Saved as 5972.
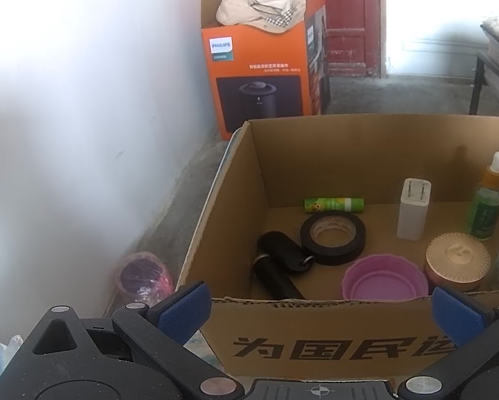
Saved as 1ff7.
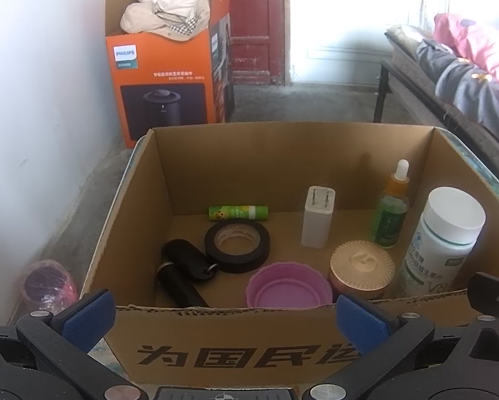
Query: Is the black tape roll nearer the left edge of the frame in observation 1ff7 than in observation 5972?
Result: Yes
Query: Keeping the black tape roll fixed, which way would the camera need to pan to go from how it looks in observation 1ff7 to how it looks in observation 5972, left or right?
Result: Left
